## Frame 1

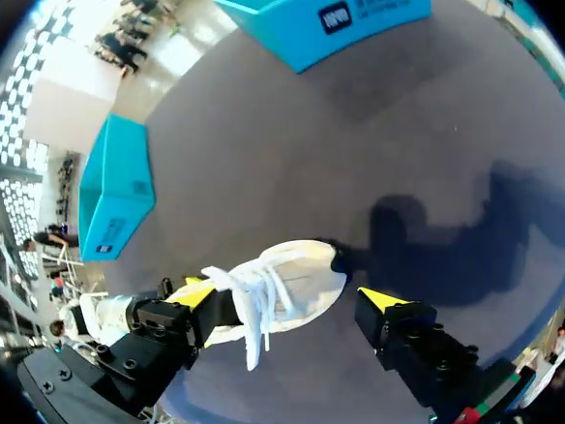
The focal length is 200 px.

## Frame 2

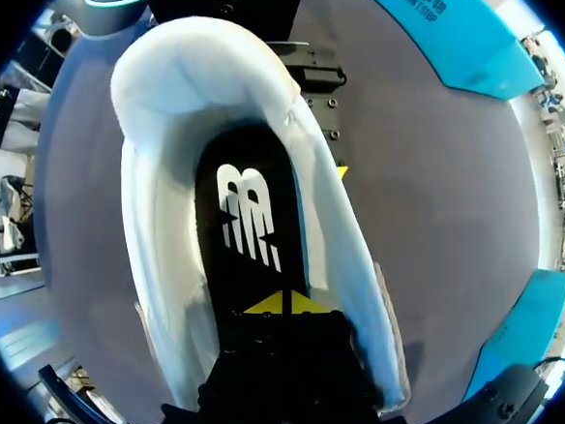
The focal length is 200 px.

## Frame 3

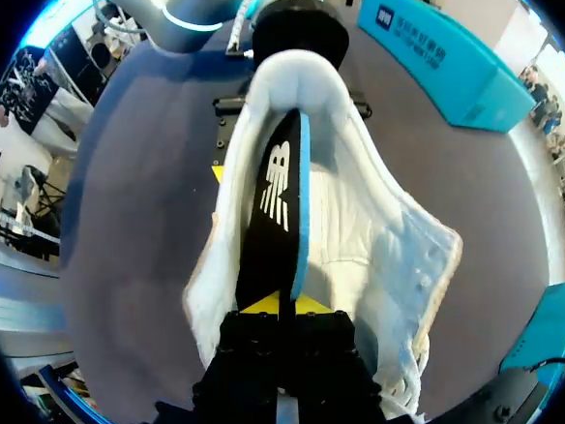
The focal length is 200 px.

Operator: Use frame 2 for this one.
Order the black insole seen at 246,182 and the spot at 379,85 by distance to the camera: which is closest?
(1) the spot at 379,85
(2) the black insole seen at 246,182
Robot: (2) the black insole seen at 246,182
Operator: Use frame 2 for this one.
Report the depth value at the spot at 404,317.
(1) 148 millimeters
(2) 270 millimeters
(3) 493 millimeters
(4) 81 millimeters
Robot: (1) 148 millimeters
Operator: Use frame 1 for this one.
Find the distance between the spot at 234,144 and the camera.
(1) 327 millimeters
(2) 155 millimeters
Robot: (1) 327 millimeters
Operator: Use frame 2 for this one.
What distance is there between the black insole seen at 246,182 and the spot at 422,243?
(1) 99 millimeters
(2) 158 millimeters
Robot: (2) 158 millimeters
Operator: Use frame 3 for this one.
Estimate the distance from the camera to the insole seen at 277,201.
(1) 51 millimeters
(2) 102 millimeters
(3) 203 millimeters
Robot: (2) 102 millimeters
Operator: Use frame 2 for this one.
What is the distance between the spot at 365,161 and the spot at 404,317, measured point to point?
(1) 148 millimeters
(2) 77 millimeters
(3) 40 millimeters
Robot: (1) 148 millimeters
